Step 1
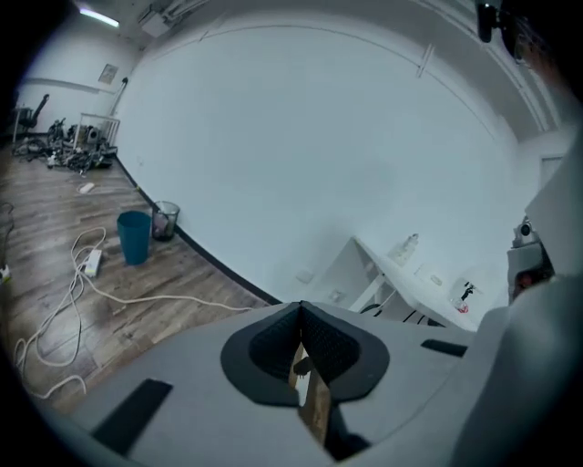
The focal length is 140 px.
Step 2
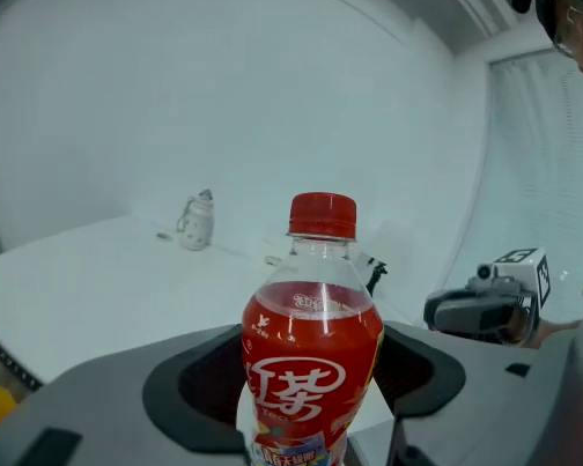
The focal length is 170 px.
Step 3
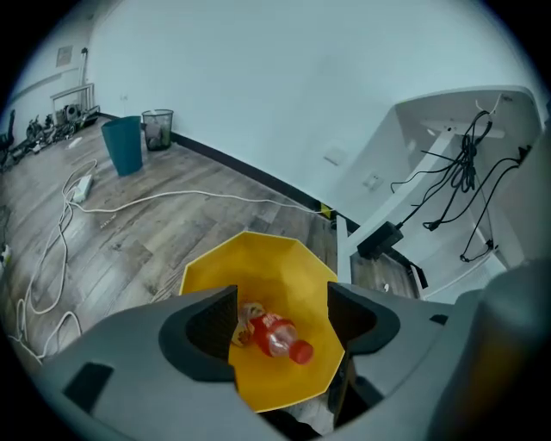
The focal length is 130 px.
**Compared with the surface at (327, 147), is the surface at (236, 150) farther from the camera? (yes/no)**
yes

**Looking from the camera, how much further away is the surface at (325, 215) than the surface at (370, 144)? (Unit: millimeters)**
approximately 330 mm

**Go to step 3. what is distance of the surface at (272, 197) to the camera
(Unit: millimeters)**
approximately 807 mm

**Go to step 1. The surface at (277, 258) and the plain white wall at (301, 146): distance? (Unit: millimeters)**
approximately 729 mm

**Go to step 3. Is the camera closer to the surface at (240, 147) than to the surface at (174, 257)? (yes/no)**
no

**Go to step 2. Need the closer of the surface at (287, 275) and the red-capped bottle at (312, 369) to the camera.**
the red-capped bottle at (312, 369)

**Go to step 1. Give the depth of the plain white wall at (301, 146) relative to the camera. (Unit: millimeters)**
approximately 741 mm

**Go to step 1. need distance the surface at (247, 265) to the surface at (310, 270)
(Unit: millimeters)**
approximately 465 mm

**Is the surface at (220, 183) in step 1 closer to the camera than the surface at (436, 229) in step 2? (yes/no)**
no

